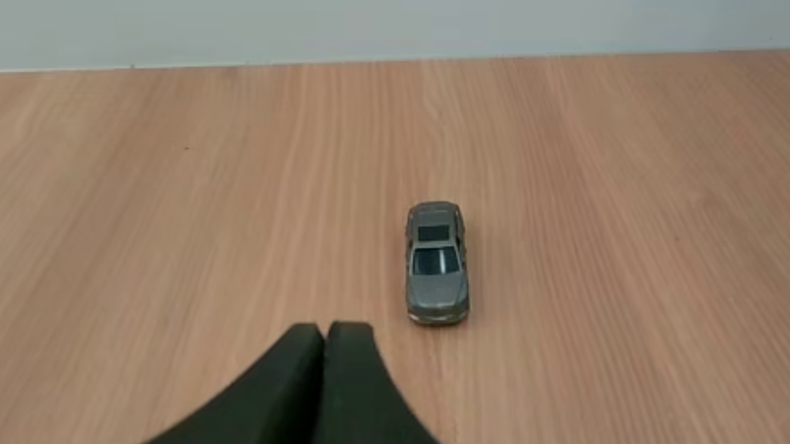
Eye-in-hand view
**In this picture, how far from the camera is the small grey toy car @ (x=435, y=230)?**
Around 301 millimeters.

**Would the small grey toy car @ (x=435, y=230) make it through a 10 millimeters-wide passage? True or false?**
False.

